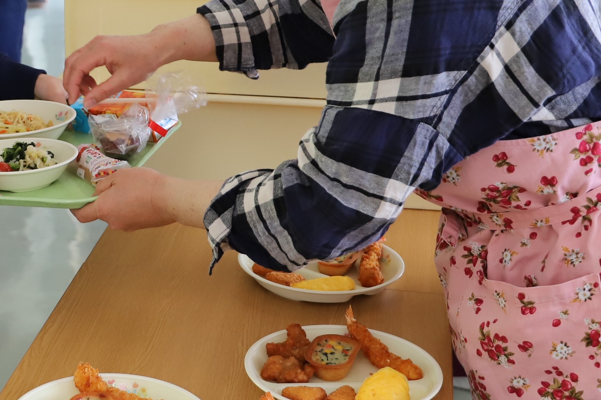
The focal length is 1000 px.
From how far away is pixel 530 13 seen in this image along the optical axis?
3.26 feet

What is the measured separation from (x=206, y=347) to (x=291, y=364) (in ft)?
0.48

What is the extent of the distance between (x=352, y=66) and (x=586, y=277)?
1.22 ft

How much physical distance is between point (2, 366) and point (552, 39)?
2053mm

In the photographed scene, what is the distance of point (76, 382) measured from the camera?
47.1 inches

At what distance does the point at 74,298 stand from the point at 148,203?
0.31 m

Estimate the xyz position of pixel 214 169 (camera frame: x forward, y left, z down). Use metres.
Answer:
(1.83, 0.16, -0.06)

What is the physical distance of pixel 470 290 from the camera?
4.01 feet

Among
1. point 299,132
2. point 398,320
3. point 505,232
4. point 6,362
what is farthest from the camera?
point 6,362

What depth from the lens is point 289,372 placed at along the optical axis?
126 centimetres

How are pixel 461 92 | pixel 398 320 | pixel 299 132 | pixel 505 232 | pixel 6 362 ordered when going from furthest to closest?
pixel 6 362 → pixel 299 132 → pixel 398 320 → pixel 505 232 → pixel 461 92

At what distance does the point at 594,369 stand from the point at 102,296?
0.70 meters

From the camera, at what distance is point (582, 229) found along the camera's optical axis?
1144 millimetres

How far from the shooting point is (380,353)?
1.32m

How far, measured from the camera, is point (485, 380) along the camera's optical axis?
122cm

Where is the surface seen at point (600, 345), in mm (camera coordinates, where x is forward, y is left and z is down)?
(1161, -333, 161)

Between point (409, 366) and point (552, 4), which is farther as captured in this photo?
point (409, 366)

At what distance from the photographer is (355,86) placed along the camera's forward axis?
998 mm

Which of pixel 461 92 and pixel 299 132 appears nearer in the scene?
pixel 461 92

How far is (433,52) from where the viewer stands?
0.97 meters

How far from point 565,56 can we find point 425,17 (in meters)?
0.16

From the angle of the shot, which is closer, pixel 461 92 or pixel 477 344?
pixel 461 92

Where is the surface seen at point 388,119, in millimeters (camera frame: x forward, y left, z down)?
(982, -86, -79)
